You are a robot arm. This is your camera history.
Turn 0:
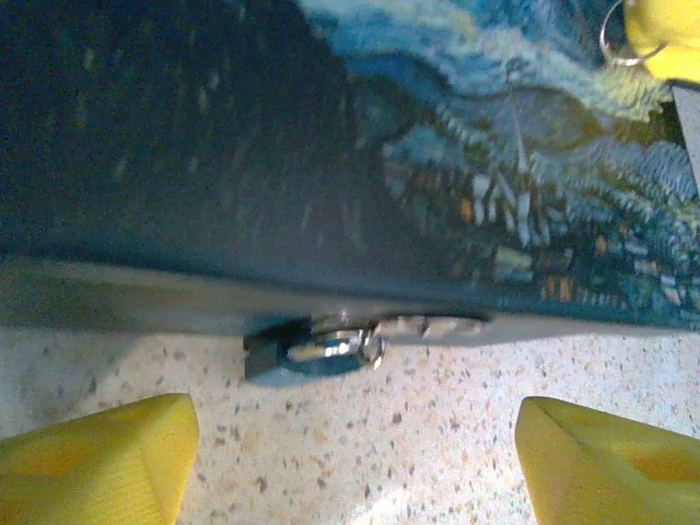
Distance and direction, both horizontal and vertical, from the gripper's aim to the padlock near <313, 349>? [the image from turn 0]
left 9 millimetres and up 17 millimetres

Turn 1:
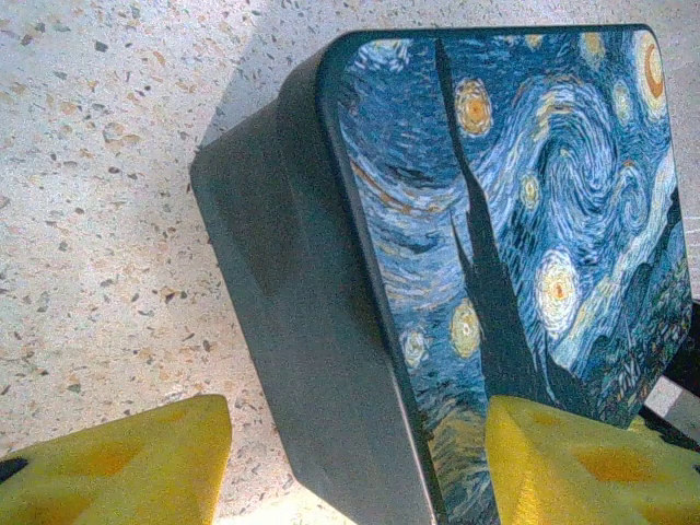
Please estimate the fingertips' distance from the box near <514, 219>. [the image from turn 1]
approx. 59 millimetres

